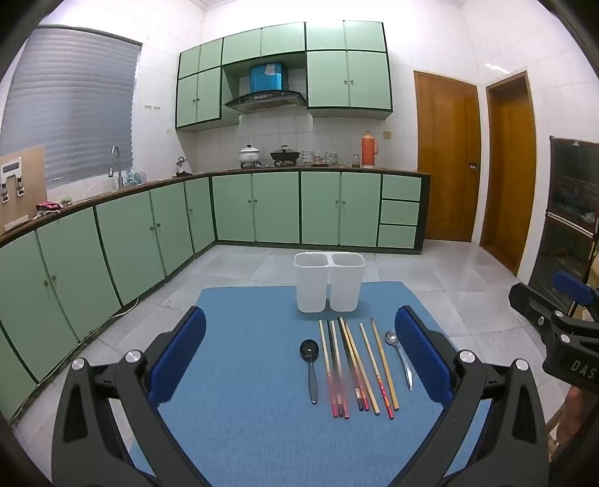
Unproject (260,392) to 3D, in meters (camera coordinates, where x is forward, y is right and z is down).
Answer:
(0.302, -0.064, 0.226)

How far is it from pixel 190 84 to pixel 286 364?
2784 millimetres

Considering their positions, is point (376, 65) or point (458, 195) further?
point (458, 195)

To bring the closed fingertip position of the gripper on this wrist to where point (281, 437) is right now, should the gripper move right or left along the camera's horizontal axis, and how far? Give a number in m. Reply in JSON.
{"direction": "left", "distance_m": 0.026}

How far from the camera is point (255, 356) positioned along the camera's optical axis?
1.236ft

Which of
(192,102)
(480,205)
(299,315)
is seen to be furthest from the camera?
(480,205)

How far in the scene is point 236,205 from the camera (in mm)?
2193

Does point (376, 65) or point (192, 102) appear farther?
point (192, 102)

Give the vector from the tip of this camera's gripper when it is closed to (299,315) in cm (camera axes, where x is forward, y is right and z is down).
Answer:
(36.4, -0.4, 11.9)

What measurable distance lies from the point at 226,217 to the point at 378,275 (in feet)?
5.11

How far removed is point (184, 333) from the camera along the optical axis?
0.291ft

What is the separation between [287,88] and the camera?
2.11 meters

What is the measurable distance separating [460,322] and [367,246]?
1172 mm

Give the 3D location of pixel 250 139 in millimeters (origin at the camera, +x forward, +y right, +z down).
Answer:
(2443, -591, -1247)

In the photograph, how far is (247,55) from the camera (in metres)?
1.69

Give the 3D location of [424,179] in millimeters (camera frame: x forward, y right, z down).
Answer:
(1784, 1095, -591)

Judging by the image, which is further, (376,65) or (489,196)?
(489,196)

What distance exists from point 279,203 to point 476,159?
240.1 centimetres

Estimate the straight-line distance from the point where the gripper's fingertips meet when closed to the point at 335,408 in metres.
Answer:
0.25

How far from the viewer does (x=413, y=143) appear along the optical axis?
2.16m

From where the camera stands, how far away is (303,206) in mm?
2084

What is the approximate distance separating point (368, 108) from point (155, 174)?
7.096 ft

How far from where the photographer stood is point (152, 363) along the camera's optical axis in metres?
0.07

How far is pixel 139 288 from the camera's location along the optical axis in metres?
1.28

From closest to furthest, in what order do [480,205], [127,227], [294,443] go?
[294,443] < [127,227] < [480,205]

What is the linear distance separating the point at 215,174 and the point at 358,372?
2.22 meters

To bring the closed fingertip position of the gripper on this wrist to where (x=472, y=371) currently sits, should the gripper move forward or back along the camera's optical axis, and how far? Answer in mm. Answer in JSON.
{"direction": "back", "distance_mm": 74}
